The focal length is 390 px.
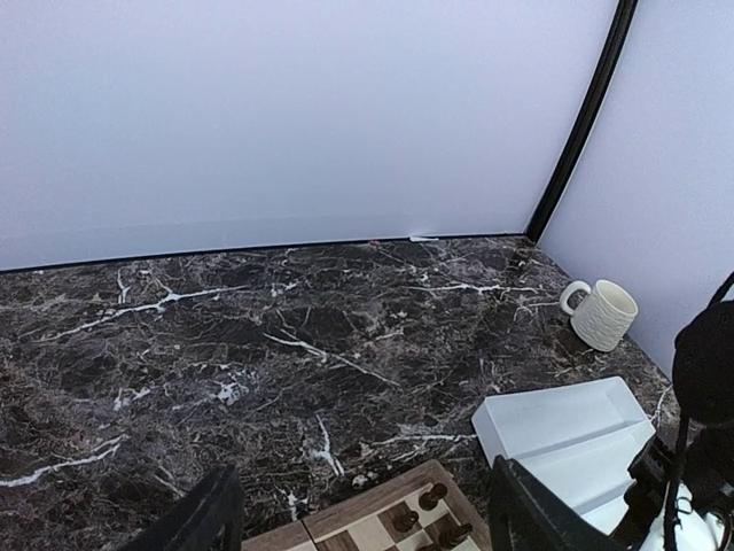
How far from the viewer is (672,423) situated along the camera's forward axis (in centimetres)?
46.5

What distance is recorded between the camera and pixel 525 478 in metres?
0.076

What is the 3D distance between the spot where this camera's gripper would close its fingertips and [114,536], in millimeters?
295

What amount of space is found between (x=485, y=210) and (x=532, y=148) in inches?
6.69

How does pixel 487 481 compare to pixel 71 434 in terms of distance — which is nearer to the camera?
pixel 71 434

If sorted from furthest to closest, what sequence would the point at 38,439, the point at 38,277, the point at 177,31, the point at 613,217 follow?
the point at 613,217 > the point at 38,277 > the point at 177,31 > the point at 38,439

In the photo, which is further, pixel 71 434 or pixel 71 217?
pixel 71 217

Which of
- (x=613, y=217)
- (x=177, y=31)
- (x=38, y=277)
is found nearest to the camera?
(x=177, y=31)

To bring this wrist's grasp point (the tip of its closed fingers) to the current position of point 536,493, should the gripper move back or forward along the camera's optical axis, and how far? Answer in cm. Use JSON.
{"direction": "back", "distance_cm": 2.2}

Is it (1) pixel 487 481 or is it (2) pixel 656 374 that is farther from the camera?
(2) pixel 656 374

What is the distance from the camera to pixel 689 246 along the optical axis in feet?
1.865

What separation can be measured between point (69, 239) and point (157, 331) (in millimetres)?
223

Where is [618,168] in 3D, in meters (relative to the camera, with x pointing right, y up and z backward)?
(0.561, 0.233, -0.694)

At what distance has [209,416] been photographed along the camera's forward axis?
1.166 ft

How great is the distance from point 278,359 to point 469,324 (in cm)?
28.6

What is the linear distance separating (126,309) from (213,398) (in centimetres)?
17.4

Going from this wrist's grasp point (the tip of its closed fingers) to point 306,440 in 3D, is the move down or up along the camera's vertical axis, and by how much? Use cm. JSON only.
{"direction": "down", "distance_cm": 10.5}

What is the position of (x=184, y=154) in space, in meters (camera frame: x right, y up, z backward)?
(-0.232, 0.164, -0.475)

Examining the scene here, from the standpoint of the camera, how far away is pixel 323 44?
45.9 cm

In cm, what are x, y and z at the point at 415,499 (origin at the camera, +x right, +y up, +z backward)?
(5.1, -19.6, -30.6)

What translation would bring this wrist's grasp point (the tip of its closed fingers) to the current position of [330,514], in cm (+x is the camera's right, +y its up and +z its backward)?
(-2.4, -14.0, -18.9)

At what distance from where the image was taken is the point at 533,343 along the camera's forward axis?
55.4 centimetres

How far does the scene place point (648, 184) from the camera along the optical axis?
2.085 feet

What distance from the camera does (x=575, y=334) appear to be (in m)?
0.597

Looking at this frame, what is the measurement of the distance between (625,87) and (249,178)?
0.779m

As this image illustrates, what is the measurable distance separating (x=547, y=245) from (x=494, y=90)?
44.3 centimetres

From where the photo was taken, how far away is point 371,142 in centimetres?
58.8
